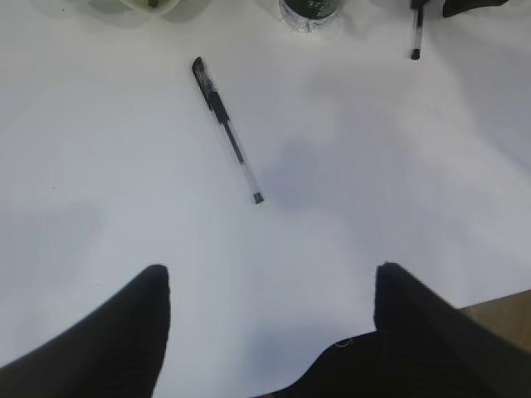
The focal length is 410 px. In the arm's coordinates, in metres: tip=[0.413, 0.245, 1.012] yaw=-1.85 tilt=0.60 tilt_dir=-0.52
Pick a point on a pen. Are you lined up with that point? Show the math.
Pen: at (212, 99)
Going straight down, the gripper lands at: (224, 280)
Error right in the picture ~ -0.016 m
Error up in the picture ~ 0.166 m
Picture right, in the arm's axes = (cos(yaw), sin(yaw)) = (cos(-1.85), sin(-1.85)) = (-0.276, -0.961)
Picture up, in the arm's axes = (-sin(yaw), cos(yaw)) = (0.961, -0.276)
Move = error right * picture right + error up * picture up = -0.016 * (-0.276, -0.961) + 0.166 * (0.961, -0.276) = (0.164, -0.030) m
New position = tip + move = (0.413, 0.245) + (0.164, -0.030) = (0.577, 0.215) m
Length of the move = sqrt(0.164**2 + (-0.030)**2) = 0.167 m
Lined up (within 0.02 m)? 0.167 >= 0.02, so no
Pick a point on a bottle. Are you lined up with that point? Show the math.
Bottle: at (309, 16)
Going straight down, the gripper lands at: (224, 280)
Error right in the picture ~ 0.072 m
Error up in the picture ~ 0.247 m
Picture right, in the arm's axes = (cos(yaw), sin(yaw)) = (cos(-1.85), sin(-1.85)) = (-0.276, -0.961)
Picture up, in the arm's axes = (-sin(yaw), cos(yaw)) = (0.961, -0.276)
Move = error right * picture right + error up * picture up = 0.072 * (-0.276, -0.961) + 0.247 * (0.961, -0.276) = (0.217, -0.137) m
New position = tip + move = (0.413, 0.245) + (0.217, -0.137) = (0.630, 0.108) m
Length of the move = sqrt(0.217**2 + (-0.137)**2) = 0.257 m
Lined up (within 0.02 m)? 0.257 >= 0.02, so no
